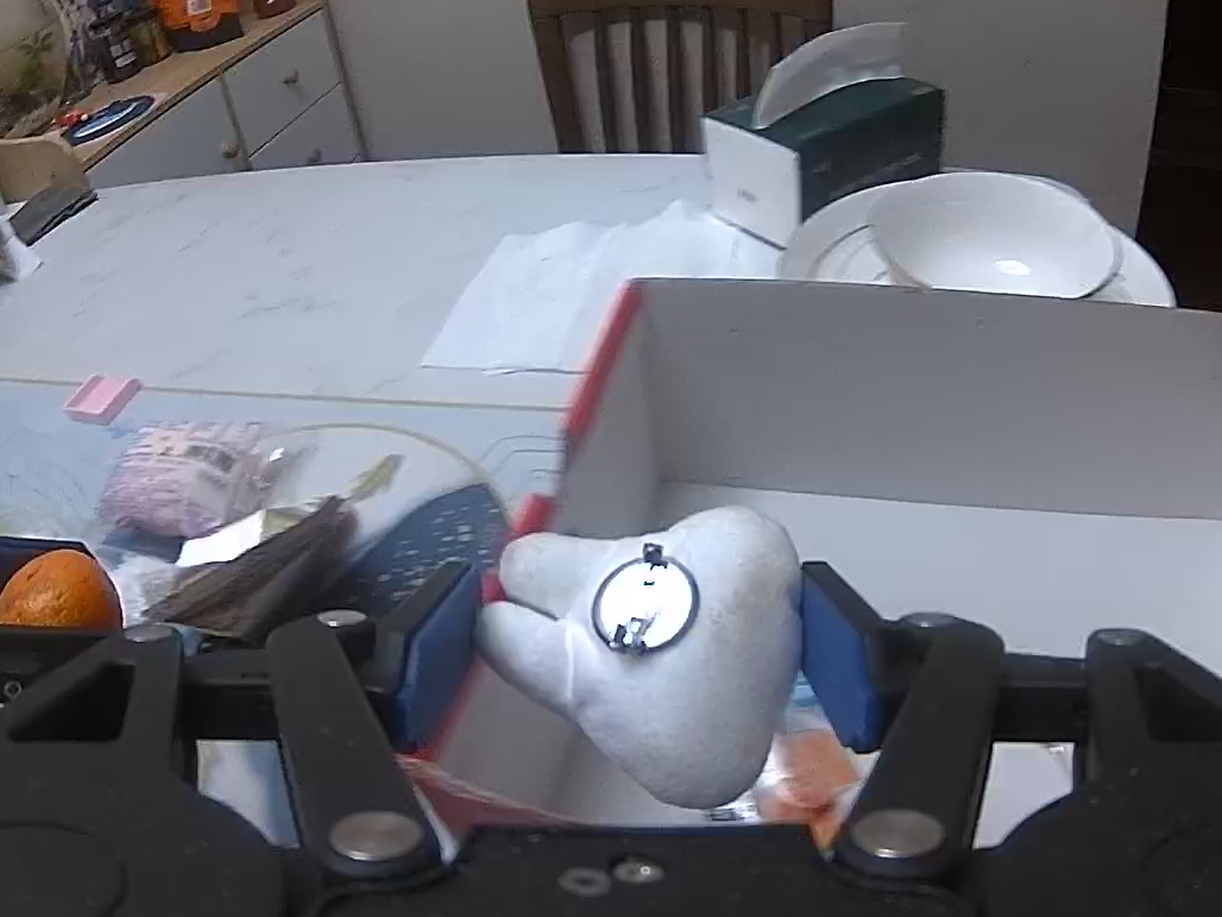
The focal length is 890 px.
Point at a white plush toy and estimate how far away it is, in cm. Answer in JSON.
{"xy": [662, 642], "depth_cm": 12.7}
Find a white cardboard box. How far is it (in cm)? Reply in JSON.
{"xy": [1039, 471], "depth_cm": 33.9}
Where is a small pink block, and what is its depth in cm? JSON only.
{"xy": [95, 401], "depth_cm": 49.3}
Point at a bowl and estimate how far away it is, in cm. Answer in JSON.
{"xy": [1013, 234], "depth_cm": 39.6}
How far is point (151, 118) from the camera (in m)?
0.928
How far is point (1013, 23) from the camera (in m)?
1.106
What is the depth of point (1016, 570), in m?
0.331
